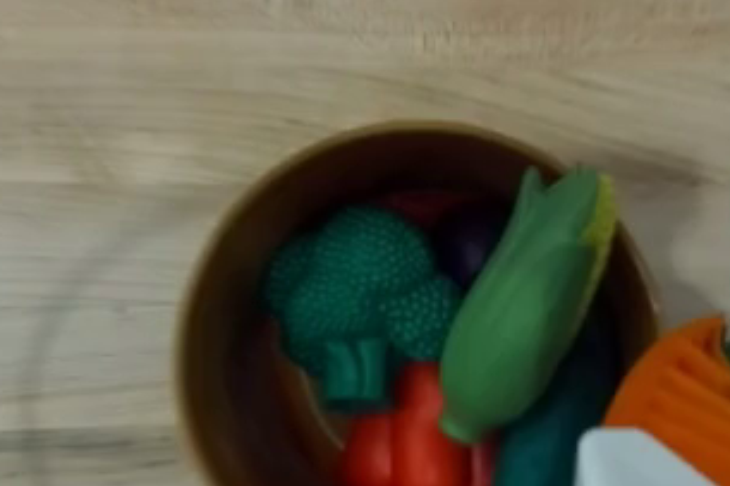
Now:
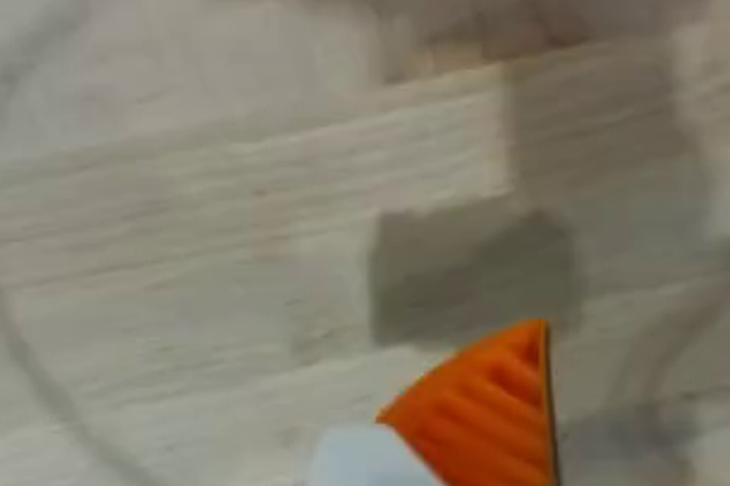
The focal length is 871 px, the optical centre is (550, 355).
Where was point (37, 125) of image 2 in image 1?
out of view
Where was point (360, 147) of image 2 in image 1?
out of view
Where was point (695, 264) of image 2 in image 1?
out of view
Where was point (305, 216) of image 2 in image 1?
out of view
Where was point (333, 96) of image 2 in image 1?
out of view
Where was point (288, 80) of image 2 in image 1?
out of view
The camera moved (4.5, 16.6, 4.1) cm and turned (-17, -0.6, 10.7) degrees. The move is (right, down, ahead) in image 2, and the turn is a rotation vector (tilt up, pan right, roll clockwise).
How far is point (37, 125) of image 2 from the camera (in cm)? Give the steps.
In image 1: out of view, so can't triangulate
Estimated depth ≈ 29.5 cm
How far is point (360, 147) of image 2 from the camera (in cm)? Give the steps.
In image 1: out of view, so can't triangulate
Estimated depth ≈ 30.7 cm
